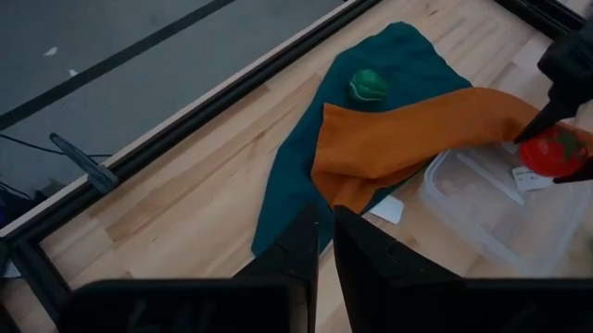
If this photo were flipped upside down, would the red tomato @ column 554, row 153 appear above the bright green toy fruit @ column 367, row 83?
yes
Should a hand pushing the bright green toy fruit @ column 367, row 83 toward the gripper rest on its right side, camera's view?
yes
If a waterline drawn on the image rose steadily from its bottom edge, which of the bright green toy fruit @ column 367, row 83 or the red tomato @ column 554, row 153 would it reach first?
the red tomato
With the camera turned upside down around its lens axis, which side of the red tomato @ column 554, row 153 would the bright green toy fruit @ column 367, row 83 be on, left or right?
right
